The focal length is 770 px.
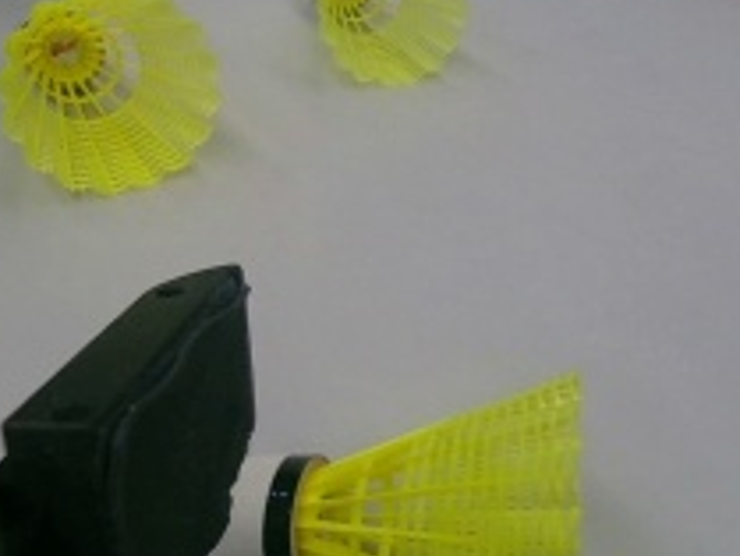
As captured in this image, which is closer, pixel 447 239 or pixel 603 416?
pixel 603 416

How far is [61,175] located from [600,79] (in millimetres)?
229

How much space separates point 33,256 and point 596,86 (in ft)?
0.781

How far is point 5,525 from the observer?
68mm

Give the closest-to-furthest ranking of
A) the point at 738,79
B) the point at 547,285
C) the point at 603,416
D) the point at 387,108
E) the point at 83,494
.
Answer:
the point at 83,494, the point at 603,416, the point at 547,285, the point at 387,108, the point at 738,79

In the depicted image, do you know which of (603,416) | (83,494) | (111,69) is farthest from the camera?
(111,69)

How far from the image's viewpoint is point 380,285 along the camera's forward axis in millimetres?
239

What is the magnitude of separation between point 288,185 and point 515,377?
10.3cm

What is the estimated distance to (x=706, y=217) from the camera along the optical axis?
0.279m

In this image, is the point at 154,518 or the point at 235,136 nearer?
the point at 154,518

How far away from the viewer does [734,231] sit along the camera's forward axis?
0.275m

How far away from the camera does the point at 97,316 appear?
22.1 cm

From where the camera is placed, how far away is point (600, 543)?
0.607ft

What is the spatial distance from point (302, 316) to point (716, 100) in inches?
9.25

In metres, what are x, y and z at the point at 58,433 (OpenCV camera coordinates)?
(-0.024, 0.012, 0.065)

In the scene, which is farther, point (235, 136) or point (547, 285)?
point (235, 136)

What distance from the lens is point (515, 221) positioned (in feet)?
0.873

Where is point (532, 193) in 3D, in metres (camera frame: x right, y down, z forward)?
(0.061, -0.031, 0.279)

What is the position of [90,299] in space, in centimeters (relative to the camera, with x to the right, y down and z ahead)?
(-7.6, 0.6, 22.5)

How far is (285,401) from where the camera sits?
0.207m

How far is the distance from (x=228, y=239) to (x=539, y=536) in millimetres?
150

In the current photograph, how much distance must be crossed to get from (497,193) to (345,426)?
0.114 metres

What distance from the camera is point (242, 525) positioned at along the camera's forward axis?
0.157m
